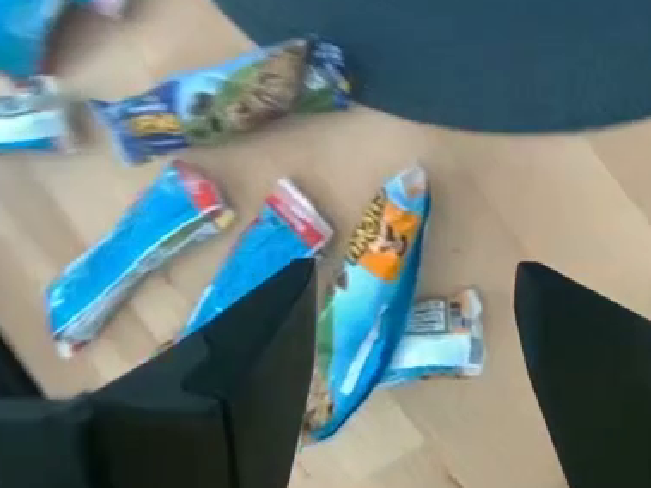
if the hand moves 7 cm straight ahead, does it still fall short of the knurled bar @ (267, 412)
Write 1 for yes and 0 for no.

not visible

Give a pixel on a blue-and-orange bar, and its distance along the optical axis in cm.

(373, 299), 22 cm

